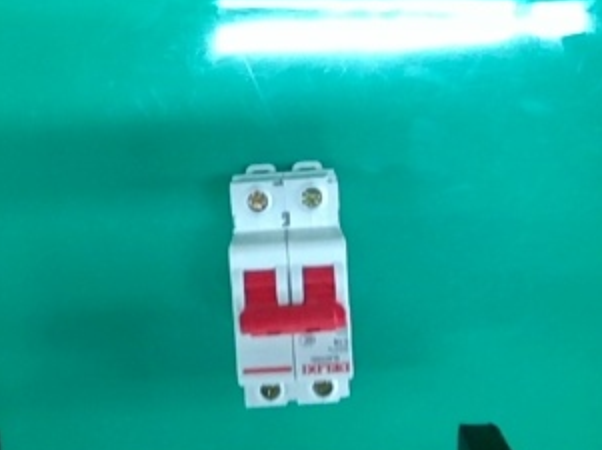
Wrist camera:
### how long is the breaker
Roughly is fine.
3 inches.

### Before I pick it up, is the breaker wider than 0.89 inches? Yes or no?
Yes.

### Who's farther from the camera here, the breaker or the tray?
The tray.

